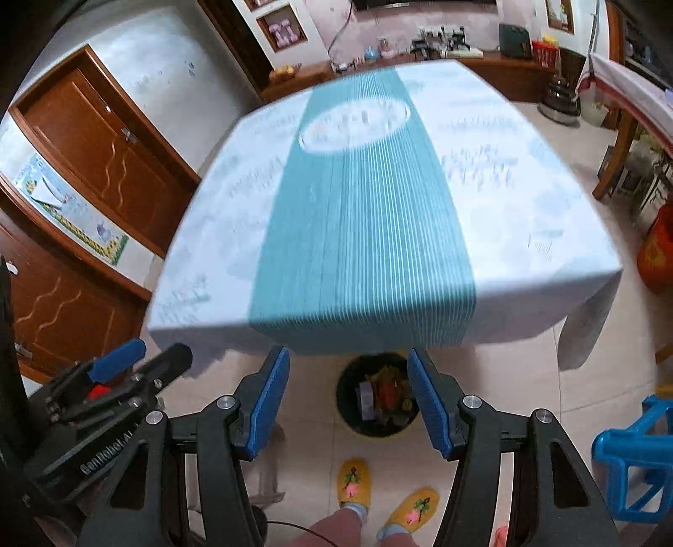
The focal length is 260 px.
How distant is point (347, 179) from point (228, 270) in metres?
0.190

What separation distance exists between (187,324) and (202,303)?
1.55 inches

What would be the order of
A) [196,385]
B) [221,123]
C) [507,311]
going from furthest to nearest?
[221,123] > [196,385] > [507,311]

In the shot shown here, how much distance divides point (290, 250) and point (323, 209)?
0.063 metres

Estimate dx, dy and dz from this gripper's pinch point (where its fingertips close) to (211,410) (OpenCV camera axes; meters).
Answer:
(-0.048, 0.007, -0.055)

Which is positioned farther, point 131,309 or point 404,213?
point 131,309

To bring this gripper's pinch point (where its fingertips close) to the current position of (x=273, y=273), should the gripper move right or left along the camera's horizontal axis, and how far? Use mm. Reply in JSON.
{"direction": "left", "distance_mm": 83}

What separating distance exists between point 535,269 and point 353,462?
821 millimetres

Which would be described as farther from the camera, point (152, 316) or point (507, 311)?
point (152, 316)

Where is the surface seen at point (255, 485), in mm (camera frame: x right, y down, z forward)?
(-376, 823, 787)

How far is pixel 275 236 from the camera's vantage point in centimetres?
30.5

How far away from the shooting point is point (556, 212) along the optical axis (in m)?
0.204

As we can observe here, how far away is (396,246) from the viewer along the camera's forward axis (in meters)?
0.251

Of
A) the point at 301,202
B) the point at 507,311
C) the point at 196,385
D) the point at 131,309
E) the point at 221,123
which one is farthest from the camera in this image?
the point at 221,123

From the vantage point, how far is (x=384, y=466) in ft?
2.319

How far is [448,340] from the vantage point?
0.284 m

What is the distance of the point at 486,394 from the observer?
2.336 feet

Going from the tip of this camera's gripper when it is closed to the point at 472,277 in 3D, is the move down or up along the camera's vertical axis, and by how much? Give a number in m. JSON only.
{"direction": "up", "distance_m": 0.044}

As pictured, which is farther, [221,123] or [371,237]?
[221,123]

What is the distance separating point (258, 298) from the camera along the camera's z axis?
0.280 m

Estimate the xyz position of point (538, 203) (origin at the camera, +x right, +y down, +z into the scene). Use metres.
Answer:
(0.210, -0.090, 0.215)

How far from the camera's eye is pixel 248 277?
29.5 centimetres

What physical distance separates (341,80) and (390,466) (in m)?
1.169

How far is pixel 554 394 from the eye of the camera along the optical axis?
61.8 cm

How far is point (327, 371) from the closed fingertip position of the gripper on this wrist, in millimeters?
833

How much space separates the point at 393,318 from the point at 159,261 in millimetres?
2271

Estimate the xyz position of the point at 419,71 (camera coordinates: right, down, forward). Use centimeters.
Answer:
(16.8, -48.5, 41.8)
